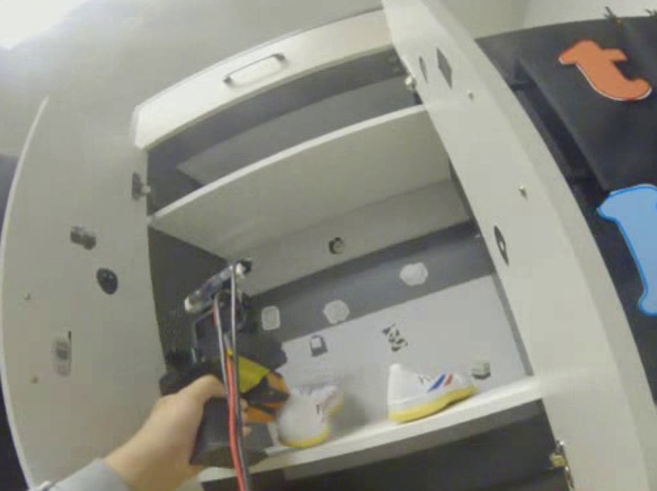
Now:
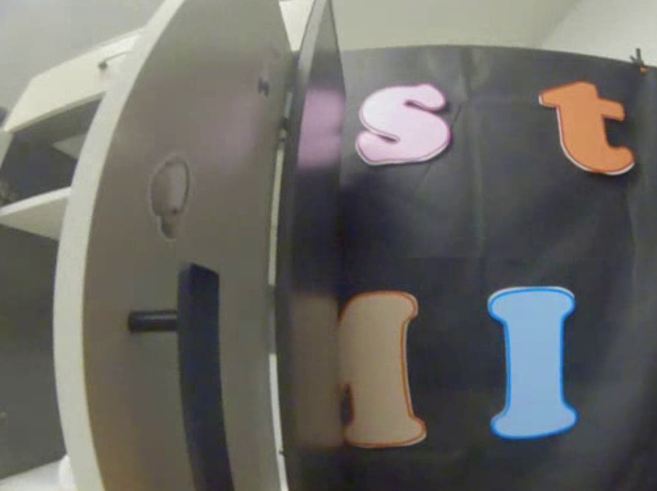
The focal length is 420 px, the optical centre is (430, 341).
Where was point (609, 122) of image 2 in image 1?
[618, 64]
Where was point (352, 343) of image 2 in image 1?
hidden
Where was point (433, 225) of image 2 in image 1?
hidden
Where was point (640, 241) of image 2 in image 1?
out of view
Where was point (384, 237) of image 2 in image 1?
hidden
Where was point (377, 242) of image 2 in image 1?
hidden
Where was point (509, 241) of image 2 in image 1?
[591, 162]
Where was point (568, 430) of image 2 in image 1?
out of view
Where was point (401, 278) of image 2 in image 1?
hidden
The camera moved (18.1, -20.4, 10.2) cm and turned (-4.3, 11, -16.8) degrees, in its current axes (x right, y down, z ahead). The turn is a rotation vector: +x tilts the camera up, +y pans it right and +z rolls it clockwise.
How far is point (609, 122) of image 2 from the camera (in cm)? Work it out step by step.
Same point in image 1: (618, 64)
Lens distortion: too large to triangulate
Depth ≈ 74.2 cm
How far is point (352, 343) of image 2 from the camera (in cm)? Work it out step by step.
Same point in image 1: hidden, so can't triangulate
Depth ≈ 72.5 cm
